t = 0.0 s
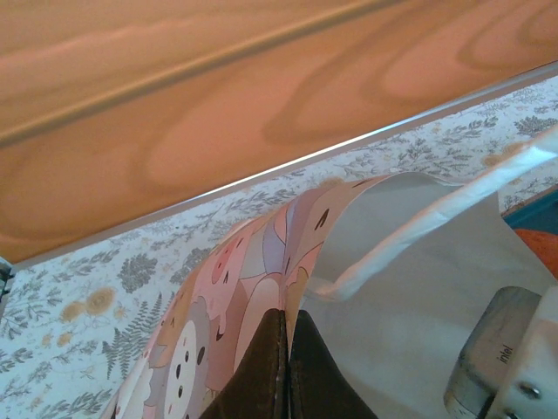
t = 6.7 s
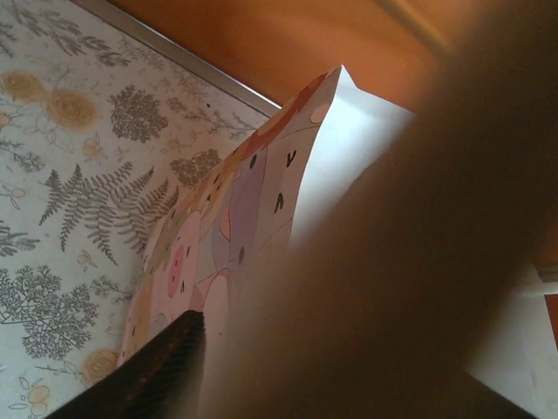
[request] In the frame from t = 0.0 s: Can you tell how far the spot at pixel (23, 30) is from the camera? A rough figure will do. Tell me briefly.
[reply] Looks like 364 mm.
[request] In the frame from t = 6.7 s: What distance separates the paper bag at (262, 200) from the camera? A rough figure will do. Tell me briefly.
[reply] That's 120 mm.
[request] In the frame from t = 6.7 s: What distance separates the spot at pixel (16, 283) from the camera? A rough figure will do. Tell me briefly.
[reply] About 259 mm.
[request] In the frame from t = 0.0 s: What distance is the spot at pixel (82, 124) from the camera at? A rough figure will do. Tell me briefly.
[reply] I'd estimate 448 mm.
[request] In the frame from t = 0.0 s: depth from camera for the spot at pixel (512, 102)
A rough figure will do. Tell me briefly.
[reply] About 531 mm.
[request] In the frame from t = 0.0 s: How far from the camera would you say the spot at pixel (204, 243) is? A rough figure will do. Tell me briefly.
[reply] 480 mm from the camera.
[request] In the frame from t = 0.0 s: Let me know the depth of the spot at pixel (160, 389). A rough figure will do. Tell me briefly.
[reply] Around 121 mm.
